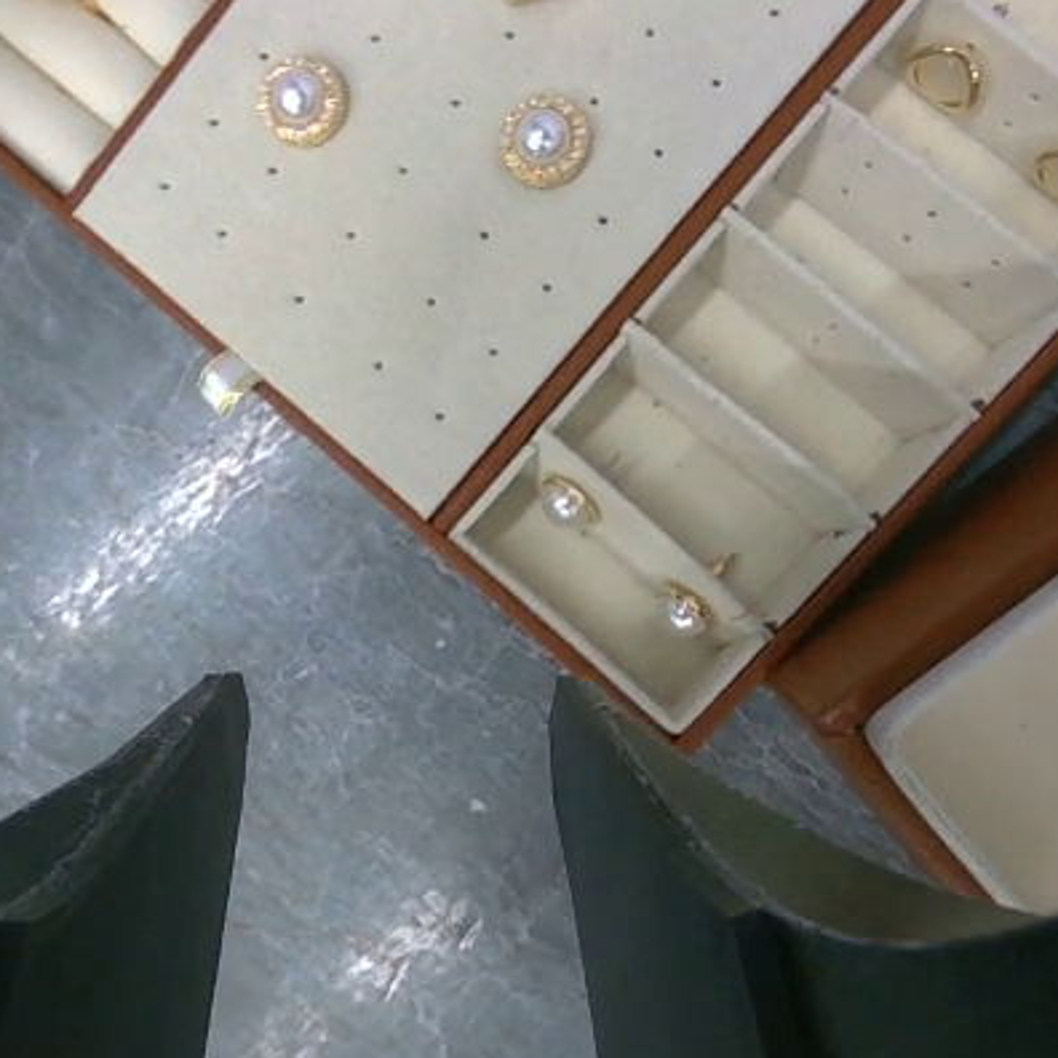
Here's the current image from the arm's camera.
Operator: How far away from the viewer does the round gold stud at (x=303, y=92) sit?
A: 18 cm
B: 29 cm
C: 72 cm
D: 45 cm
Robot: A: 18 cm
